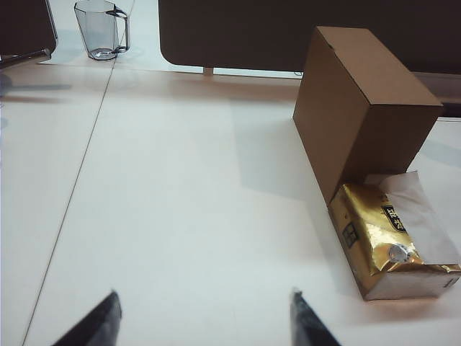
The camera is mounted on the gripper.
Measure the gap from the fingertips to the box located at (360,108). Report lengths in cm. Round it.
35
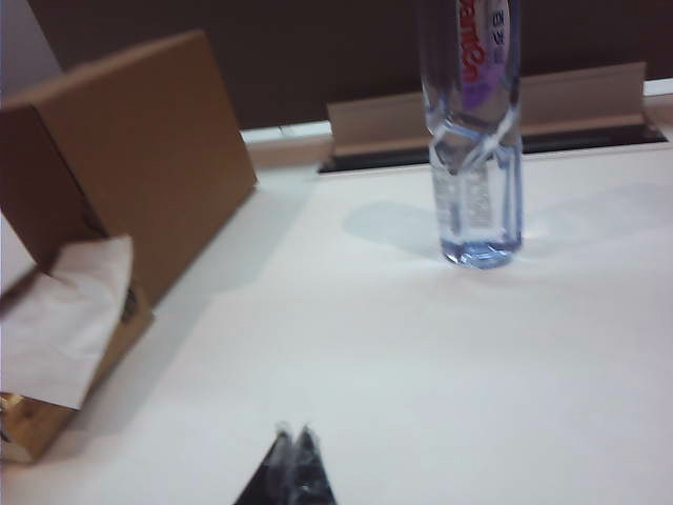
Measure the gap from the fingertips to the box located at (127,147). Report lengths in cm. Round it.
34
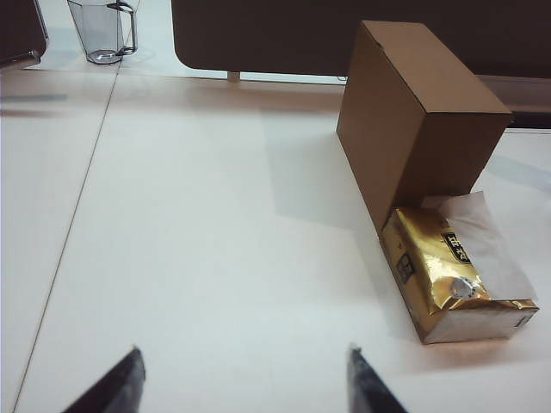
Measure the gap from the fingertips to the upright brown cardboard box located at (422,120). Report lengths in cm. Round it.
33
